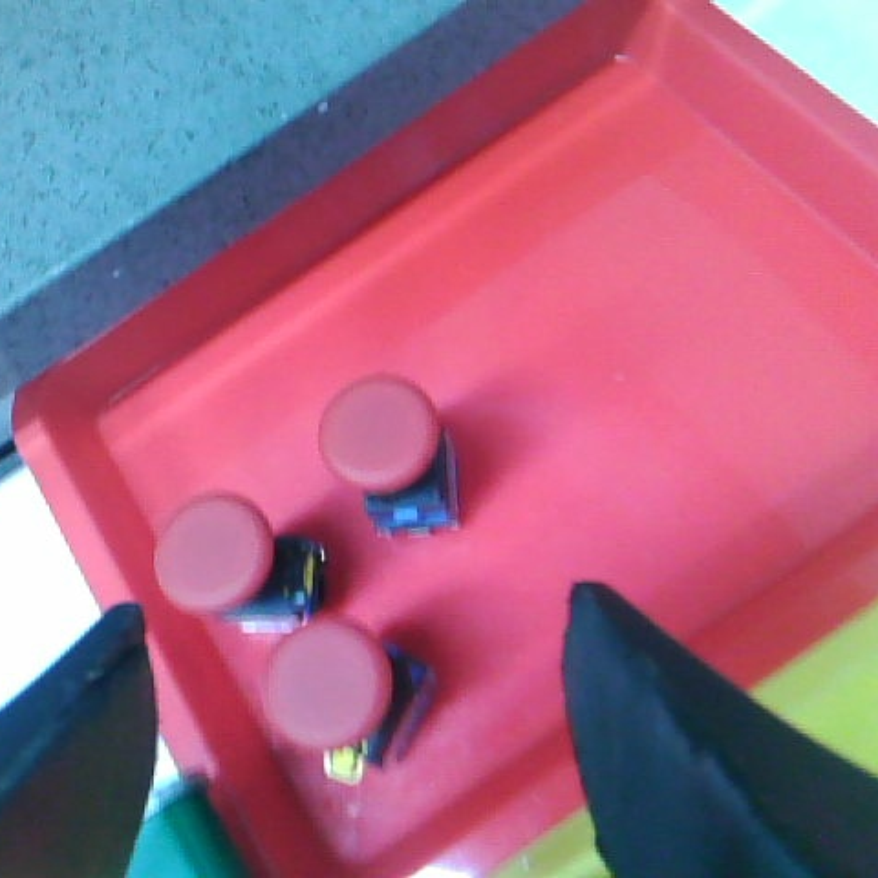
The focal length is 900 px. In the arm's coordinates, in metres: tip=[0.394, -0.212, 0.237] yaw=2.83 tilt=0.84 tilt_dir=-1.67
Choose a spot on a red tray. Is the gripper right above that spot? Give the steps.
Red tray: at (719, 330)
Where the gripper would land: (509, 783)
Error right in the image ≈ 0.092 m
Error up in the image ≈ 0.156 m
Image right, in the arm's axes = (cos(yaw), sin(yaw)) = (cos(2.83), sin(2.83)) = (-0.952, 0.307)
Image up, in the arm's axes = (-sin(yaw), cos(yaw)) = (-0.307, -0.952)
Move = error right * image right + error up * image up = 0.092 * (-0.952, 0.307) + 0.156 * (-0.307, -0.952) = (-0.135, -0.120) m
Target = tip + move = (0.394, -0.212) + (-0.135, -0.120) = (0.259, -0.332) m
Length of the move = sqrt((-0.135)^2 + (-0.120)^2) = 0.181 m
Lined up (within 0.02 m)? 0.181 >= 0.02, so no
